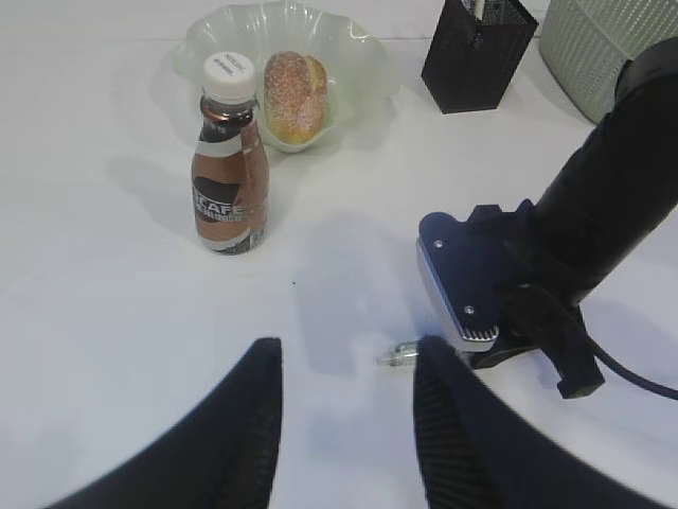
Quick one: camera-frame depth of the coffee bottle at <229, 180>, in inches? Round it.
~14 inches
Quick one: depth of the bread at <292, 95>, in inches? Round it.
~19 inches
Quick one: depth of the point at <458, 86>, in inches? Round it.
~22 inches
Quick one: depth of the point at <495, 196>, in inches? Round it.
~21 inches
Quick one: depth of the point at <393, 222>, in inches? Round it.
~19 inches
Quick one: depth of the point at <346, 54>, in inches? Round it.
~23 inches
